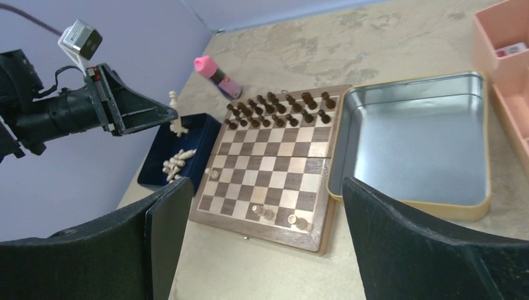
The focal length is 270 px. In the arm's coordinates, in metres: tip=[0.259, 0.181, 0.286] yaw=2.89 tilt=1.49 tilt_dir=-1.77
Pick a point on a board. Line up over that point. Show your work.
Board: at (271, 162)
Where the gripper would land: (385, 265)
Gap right in the image: about -0.151 m
Gap up in the image: about 0.186 m
Image right, in the arm's axes = (cos(yaw), sin(yaw)) = (cos(2.89), sin(2.89)) = (-0.969, 0.249)
Image up, in the arm's axes = (-sin(yaw), cos(yaw)) = (-0.249, -0.969)
Move = gap right * image right + gap up * image up = -0.151 * (-0.969, 0.249) + 0.186 * (-0.249, -0.969) = (0.100, -0.218) m
New position = tip + move = (0.259, 0.181) + (0.100, -0.218) = (0.359, -0.037) m
Distance to move = sqrt(0.100^2 + (-0.218)^2) = 0.240 m
Lined up to begin with (within 0.02 m)? 0.240 >= 0.02, so no
